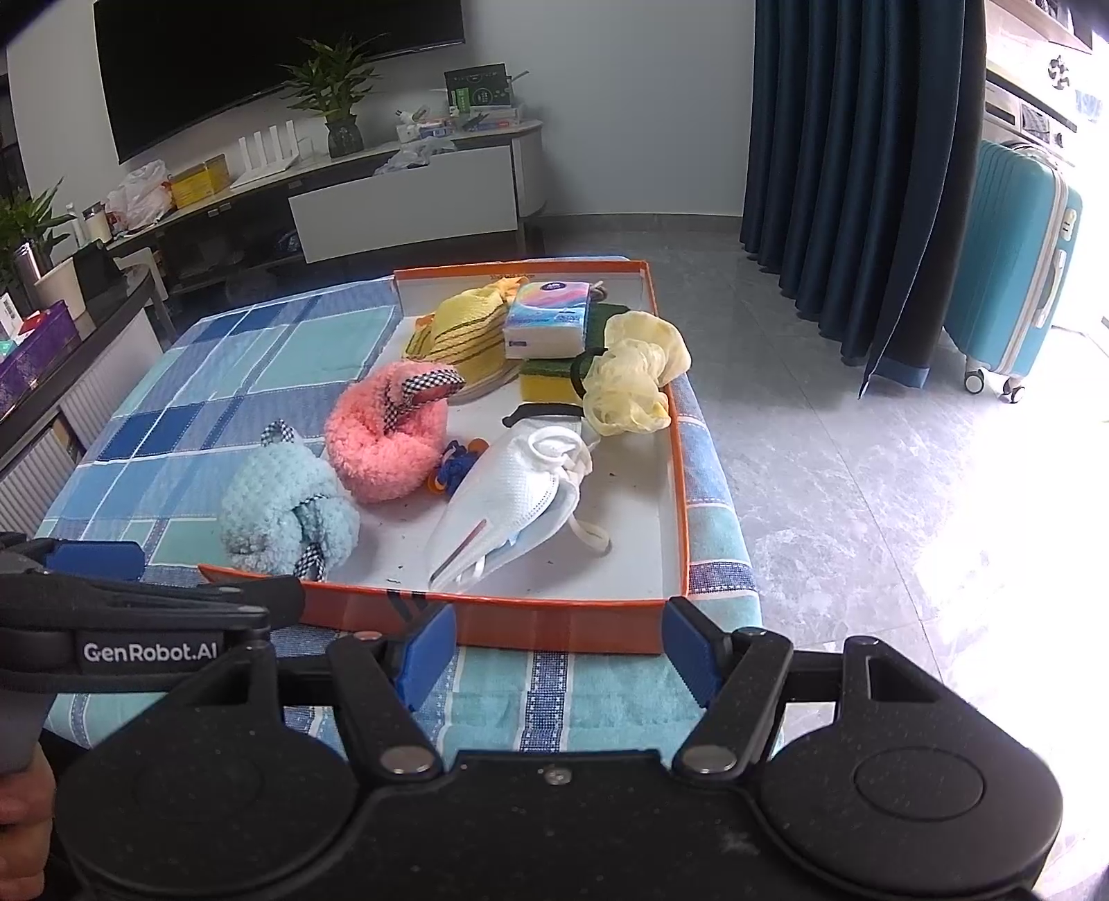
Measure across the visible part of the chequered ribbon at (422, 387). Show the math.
Actual size ≈ 4.6 cm
Endpoints: (385, 412), (453, 368)
Apparent size = √((453 − 385)² + (412 − 368)²) = 81 px
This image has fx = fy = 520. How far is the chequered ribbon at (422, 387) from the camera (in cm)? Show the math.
Depth = focal length × actual size ÷ apparent size = 520 × 4.6 ÷ 81 = 29.5 cm
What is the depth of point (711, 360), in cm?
106.8
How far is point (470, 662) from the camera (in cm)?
24.1
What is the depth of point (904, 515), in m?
0.74
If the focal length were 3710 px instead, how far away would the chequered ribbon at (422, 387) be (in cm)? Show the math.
Depth = focal length × actual size ÷ apparent size = 3710 × 4.6 ÷ 81 = 210.7 cm
